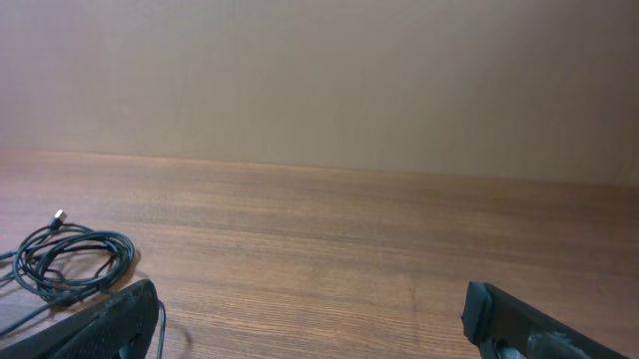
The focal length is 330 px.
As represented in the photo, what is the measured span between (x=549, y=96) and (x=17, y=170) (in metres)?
0.955

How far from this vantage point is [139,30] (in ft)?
1.845

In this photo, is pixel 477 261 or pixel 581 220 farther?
pixel 581 220

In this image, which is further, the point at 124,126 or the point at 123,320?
the point at 124,126

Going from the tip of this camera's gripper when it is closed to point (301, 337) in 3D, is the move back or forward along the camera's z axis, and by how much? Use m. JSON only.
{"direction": "forward", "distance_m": 0.194}

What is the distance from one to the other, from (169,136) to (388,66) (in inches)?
17.41

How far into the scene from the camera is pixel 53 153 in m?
0.680

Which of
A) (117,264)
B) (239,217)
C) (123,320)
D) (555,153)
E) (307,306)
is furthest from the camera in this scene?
(555,153)

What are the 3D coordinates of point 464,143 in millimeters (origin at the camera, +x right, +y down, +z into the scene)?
(267, -64, 580)

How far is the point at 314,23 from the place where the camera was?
0.523 metres

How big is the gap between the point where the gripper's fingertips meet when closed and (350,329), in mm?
230

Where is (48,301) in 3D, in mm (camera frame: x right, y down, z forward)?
(-262, 121, 313)

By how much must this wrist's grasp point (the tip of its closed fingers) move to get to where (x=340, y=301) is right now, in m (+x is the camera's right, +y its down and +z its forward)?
(0.025, 0.090, 0.233)

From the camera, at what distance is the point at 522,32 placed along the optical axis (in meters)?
0.492

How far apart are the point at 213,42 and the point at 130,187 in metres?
0.286

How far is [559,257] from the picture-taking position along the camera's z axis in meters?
0.392

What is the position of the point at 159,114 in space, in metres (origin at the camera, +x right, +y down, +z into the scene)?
(-0.307, -0.126, 0.630)

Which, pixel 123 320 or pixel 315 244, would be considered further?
pixel 315 244

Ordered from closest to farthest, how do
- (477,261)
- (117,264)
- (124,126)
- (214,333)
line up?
(214,333), (117,264), (477,261), (124,126)

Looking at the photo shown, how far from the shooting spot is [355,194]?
0.531 m

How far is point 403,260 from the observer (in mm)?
384

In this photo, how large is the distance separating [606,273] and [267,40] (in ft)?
1.858

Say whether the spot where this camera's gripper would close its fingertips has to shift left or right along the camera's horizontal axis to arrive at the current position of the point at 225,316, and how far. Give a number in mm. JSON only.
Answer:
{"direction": "left", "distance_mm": 87}

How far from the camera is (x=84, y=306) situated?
0.317 m

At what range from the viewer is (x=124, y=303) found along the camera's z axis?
0.256 feet

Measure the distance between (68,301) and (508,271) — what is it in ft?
1.536

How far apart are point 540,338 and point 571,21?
593 mm
